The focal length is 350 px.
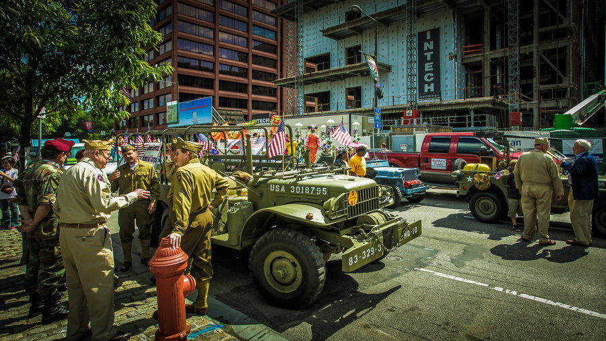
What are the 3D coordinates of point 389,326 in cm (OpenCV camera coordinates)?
(96, 172, 385)

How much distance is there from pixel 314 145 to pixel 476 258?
30.6 feet

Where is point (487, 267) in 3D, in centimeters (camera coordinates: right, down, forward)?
(299, 157, 565)

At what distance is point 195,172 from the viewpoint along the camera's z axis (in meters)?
4.13

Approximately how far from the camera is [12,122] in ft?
24.6

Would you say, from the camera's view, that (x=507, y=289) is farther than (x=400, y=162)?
No

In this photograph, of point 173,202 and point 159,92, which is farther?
point 159,92

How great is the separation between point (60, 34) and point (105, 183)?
3680 millimetres

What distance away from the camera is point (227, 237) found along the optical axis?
5.06m

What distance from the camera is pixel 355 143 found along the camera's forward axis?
16688mm

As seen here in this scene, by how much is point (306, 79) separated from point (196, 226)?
35.4m

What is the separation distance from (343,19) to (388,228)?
36480mm

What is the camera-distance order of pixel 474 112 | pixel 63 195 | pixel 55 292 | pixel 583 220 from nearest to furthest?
pixel 63 195
pixel 55 292
pixel 583 220
pixel 474 112

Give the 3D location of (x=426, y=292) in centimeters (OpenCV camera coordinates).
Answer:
(166, 164, 469)

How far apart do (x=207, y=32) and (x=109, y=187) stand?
195 ft

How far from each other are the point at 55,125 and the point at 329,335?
10610 millimetres

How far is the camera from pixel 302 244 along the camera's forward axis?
415 cm

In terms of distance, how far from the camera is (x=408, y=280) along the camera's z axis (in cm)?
512

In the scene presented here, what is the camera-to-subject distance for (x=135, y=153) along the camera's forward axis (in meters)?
5.71

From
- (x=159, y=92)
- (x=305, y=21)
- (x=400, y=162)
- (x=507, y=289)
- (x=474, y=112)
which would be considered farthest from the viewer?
(x=159, y=92)

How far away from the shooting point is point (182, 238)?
4.03 m

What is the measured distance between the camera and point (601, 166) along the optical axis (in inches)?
529

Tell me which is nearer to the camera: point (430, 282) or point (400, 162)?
point (430, 282)
